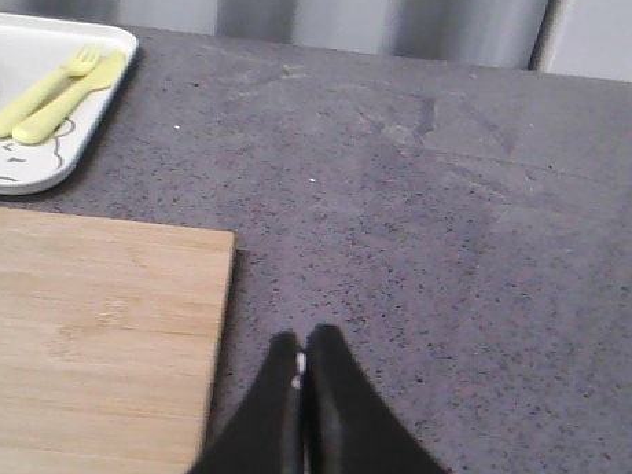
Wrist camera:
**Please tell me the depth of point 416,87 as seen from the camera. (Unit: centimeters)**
62.8 cm.

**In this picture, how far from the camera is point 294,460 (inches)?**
3.1 in.

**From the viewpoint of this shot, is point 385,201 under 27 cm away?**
No.

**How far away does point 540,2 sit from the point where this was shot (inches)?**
26.0 in.

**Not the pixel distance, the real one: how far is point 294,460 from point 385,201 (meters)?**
0.395 m.

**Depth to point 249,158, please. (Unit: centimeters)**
49.0 cm.

